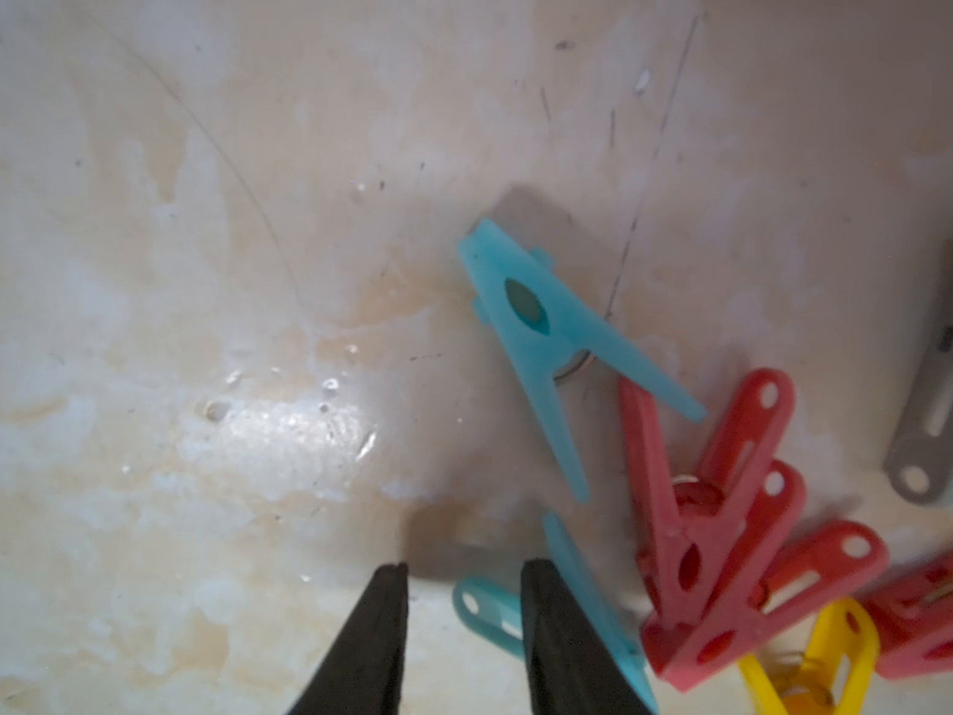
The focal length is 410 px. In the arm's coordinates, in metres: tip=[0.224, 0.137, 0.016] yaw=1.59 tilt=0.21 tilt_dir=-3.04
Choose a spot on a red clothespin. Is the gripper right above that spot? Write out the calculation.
Red clothespin: at (715, 524)
Where the gripper would land: (479, 568)
Gap right in the image ≈ 0.048 m
Gap up in the image ≈ 0.021 m
Image right, in the arm's axes = (cos(yaw), sin(yaw)) = (cos(1.59), sin(1.59)) = (-0.019, 1.000)
Image up, in the arm's axes = (-sin(yaw), cos(yaw)) = (-1.000, -0.019)
Move = gap right × image right + gap up × image up = 0.048 × (-0.019, 1.000) + 0.021 × (-1.000, -0.019) = (-0.022, 0.048) m
Target = tip + move = (0.224, 0.137) + (-0.022, 0.048) = (0.202, 0.185) m
Distance to move = √((-0.022)² + 0.048²) = 0.053 m
Lined up (within 0.02 m)? 0.053 ≥ 0.02, so no
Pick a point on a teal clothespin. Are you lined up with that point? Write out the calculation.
Teal clothespin: at (494, 621)
Where the gripper would land: (479, 568)
Gap right in the image ≈ 0.005 m
Gap up in the image ≈ -0.015 m
Image right, in the arm's axes = (cos(yaw), sin(yaw)) = (cos(1.59), sin(1.59)) = (-0.019, 1.000)
Image up, in the arm's axes = (-sin(yaw), cos(yaw)) = (-1.000, -0.019)
Move = gap right × image right + gap up × image up = 0.005 × (-0.019, 1.000) + (-0.015) × (-1.000, -0.019) = (0.015, 0.005) m
Target = tip + move = (0.224, 0.137) + (0.015, 0.005) = (0.239, 0.142) m
Distance to move = √(0.015² + 0.005²) = 0.016 m
Lined up (within 0.02 m)? 0.016 < 0.02, so yes
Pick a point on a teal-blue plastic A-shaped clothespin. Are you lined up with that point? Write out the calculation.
Teal-blue plastic A-shaped clothespin: at (548, 335)
Where the gripper would land: (479, 568)
Gap right in the image ≈ 0.011 m
Gap up in the image ≈ 0.058 m
Image right, in the arm's axes = (cos(yaw), sin(yaw)) = (cos(1.59), sin(1.59)) = (-0.019, 1.000)
Image up, in the arm's axes = (-sin(yaw), cos(yaw)) = (-1.000, -0.019)
Move = gap right × image right + gap up × image up = 0.011 × (-0.019, 1.000) + 0.058 × (-1.000, -0.019) = (-0.058, 0.010) m
Target = tip + move = (0.224, 0.137) + (-0.058, 0.010) = (0.166, 0.147) m
Distance to move = √((-0.058)² + 0.010²) = 0.059 m
Lined up (within 0.02 m)? 0.059 ≥ 0.02, so no
